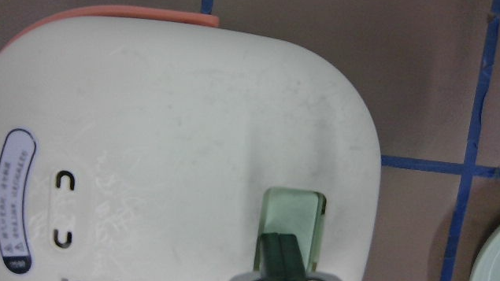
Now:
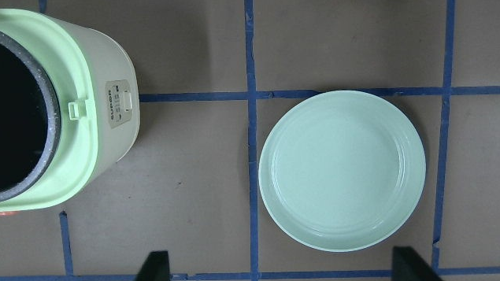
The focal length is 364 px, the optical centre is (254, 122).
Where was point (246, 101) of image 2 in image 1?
[458, 177]
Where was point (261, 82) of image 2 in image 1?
[485, 154]
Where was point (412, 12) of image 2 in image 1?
out of view
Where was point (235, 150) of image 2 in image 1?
[430, 239]
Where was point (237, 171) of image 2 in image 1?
[426, 267]
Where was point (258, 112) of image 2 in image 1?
[472, 193]
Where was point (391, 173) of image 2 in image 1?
out of view
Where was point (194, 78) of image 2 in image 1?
[393, 136]
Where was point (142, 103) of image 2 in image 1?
hidden
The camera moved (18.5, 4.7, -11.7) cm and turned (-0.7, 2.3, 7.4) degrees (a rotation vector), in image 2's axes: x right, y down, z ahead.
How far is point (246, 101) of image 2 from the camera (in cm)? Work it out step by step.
Match in image 1: (458, 177)
Lens distortion: small
Corrected for the turn = (458, 177) rotated by (0.7, -2.3, -7.4) degrees = (444, 146)
Disparity in x = 444 - 246 = 198 px
Pixels from centre = 444 - 254 = 190 px
Depth = (focal length × move right - pixels from centre × move ahead) / disparity = (364 × 18.5 - 190 × (-11.7)) / 198 = (6734 - (-2223)) / 198 = 8957 / 198 = 45.2 cm
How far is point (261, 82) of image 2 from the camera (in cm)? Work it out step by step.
Match in image 1: (485, 154)
Lens distortion: small
Corrected for the turn = (485, 154) rotated by (0.7, -2.3, -7.4) degrees = (467, 120)
Disparity in x = 467 - 261 = 206 px
Pixels from centre = 467 - 254 = 213 px
Depth = (focal length × move right - pixels from centre × move ahead) / disparity = (364 × 18.5 - 213 × (-11.7)) / 206 = (6734 - (-2492.1)) / 206 = 9226.1 / 206 = 44.8 cm
